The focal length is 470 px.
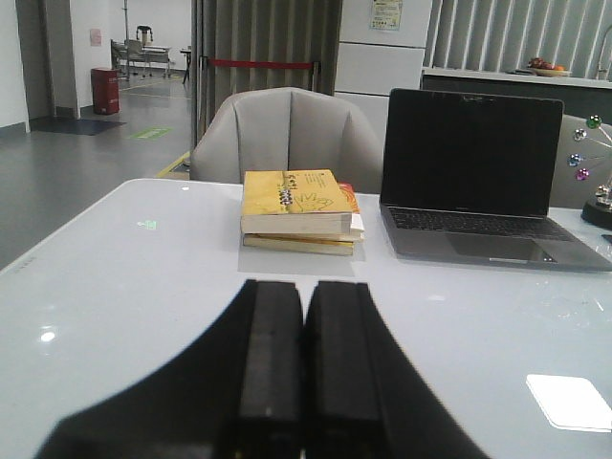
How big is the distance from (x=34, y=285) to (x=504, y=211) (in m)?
0.730

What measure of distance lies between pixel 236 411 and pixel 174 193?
0.819 metres

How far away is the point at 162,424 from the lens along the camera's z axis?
0.062m

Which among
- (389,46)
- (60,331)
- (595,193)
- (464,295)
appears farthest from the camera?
(389,46)

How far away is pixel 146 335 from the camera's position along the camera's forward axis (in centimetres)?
44.8

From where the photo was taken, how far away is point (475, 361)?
44.2 centimetres

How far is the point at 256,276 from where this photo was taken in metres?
0.573

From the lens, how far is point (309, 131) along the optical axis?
1.206m

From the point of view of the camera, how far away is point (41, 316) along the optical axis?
465 millimetres

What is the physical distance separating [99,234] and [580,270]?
669 mm

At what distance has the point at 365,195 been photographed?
35.93 inches

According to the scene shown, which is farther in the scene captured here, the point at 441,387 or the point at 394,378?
the point at 441,387

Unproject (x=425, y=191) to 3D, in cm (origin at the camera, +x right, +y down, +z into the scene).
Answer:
(21.0, -3.0, 83.5)

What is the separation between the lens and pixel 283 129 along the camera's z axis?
1.206 metres

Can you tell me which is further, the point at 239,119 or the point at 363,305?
the point at 239,119

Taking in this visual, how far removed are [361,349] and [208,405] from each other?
3.1cm

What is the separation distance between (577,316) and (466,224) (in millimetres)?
265

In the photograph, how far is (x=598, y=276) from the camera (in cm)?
63.5

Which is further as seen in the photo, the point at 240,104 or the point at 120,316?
the point at 240,104

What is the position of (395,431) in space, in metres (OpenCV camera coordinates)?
(0.013, 0.032, 0.067)

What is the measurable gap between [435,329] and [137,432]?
0.466 metres

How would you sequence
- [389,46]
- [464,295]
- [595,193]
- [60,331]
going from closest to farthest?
[60,331]
[464,295]
[595,193]
[389,46]

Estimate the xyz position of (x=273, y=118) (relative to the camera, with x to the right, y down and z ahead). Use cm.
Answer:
(-8.4, -22.9, 118.9)
